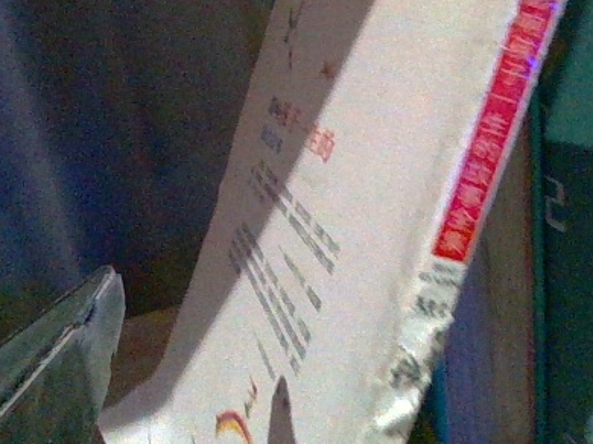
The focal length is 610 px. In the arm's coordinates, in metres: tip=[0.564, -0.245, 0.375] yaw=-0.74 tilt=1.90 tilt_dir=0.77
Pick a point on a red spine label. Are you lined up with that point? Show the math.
Red spine label: pixel (516, 70)
Spot straight below the gripper: (375, 376)
Error right in the picture ≈ 0.028 m
Error up in the picture ≈ -0.001 m
Picture right, in the arm's axes = (cos(yaw), sin(yaw)) = (cos(-0.74), sin(-0.74)) = (0.738, -0.674)
Picture up, in the arm's axes = (-sin(yaw), cos(yaw)) = (0.674, 0.738)
Move = error right * picture right + error up * picture up = 0.028 * (0.738, -0.674) + (-0.001) * (0.674, 0.738) = (0.020, -0.020) m
Goal = tip + move = (0.564, -0.245) + (0.020, -0.020) = (0.584, -0.265) m
Length of the move = sqrt(0.020^2 + (-0.020)^2) = 0.028 m
Lined up (within 0.02 m)? 0.028 >= 0.02, so no
